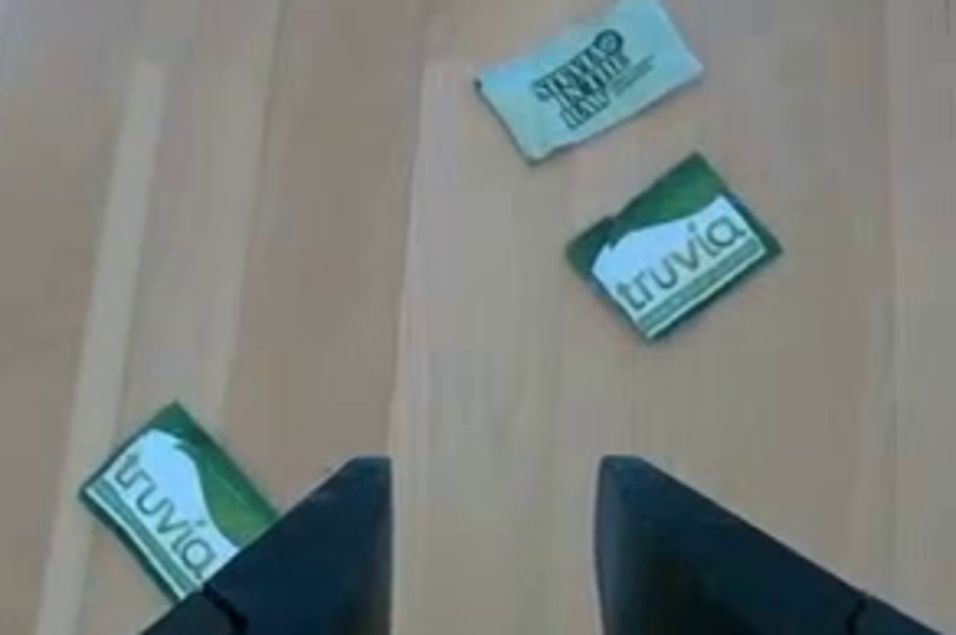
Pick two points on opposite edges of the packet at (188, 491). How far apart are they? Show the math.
Real size ≈ 3.8 cm
Edges: (127, 546), (229, 455)
Size in the image = sqrt((229 - 127)^2 + (546 - 455)^2) = 137 px
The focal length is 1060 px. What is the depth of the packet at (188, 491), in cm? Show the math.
Depth = focal length * real size / size in the image = 1060 * 3.8 / 137 = 29.4 cm
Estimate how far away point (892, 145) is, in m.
0.31
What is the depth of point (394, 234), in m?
0.32
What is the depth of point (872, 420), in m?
0.29
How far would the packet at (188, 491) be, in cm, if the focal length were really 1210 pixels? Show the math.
Depth = focal length * real size / size in the image = 1210 * 3.8 / 137 = 33.6 cm
